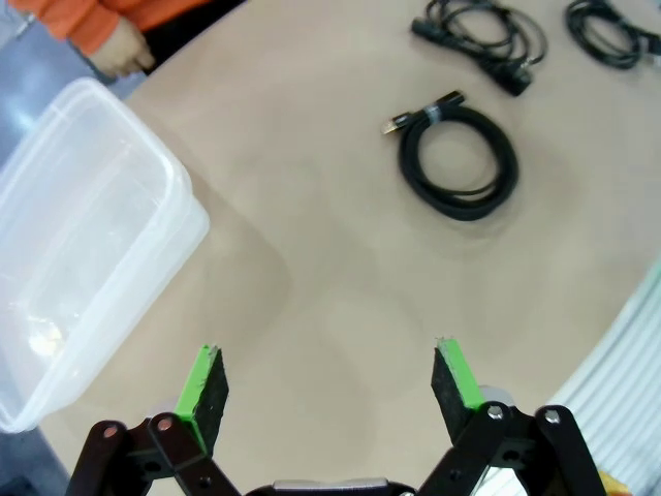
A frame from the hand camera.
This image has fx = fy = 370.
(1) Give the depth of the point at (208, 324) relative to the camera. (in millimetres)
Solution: 358 mm
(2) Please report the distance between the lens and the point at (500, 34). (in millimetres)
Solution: 376 mm
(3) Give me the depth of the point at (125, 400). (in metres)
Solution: 0.354 m
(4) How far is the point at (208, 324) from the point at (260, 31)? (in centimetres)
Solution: 35.4 cm
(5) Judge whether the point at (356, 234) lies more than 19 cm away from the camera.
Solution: yes
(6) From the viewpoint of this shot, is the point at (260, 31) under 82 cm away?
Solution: yes
